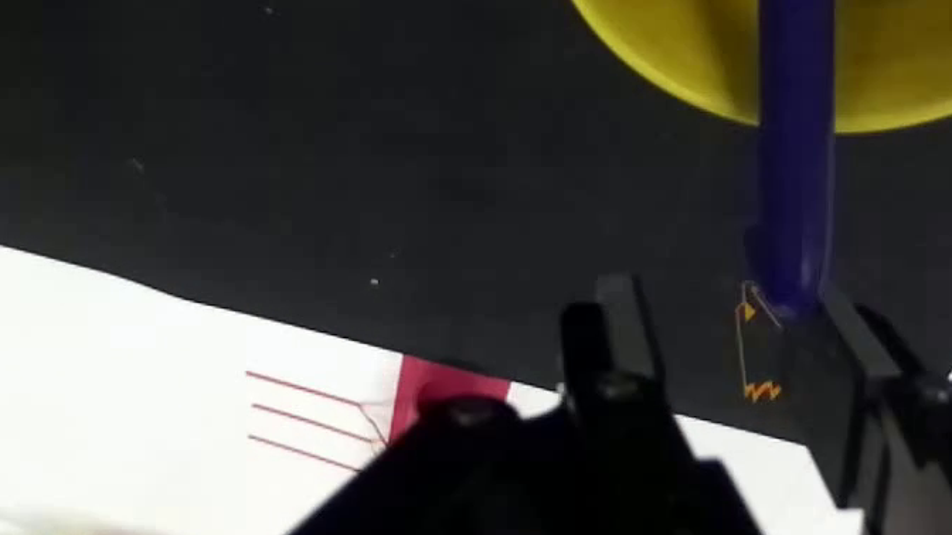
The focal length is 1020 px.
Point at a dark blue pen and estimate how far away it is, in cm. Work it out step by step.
Pixel: (795, 24)
Edges: (759, 35), (834, 37)
Apparent size = sqrt((834 - 759)^2 + (37 - 35)^2) = 75 px
Actual size: about 1.0 cm
Depth = focal length * actual size / apparent size = 1020 * 1.0 / 75 = 13.6 cm
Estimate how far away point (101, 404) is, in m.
0.47
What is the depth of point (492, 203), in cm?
32.6
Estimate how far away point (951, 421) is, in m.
0.12
